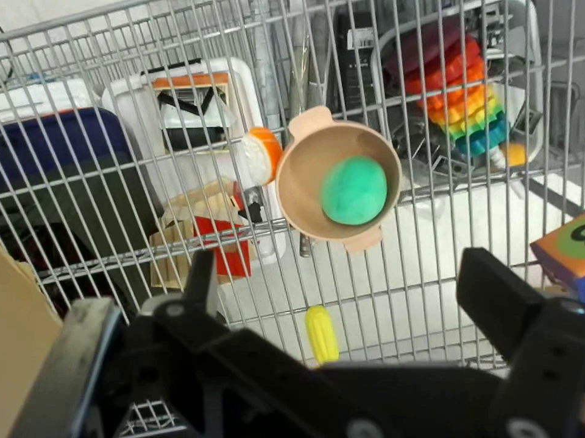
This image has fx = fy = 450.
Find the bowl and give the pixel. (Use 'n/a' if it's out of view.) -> (301, 182)
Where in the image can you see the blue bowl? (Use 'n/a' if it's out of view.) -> n/a
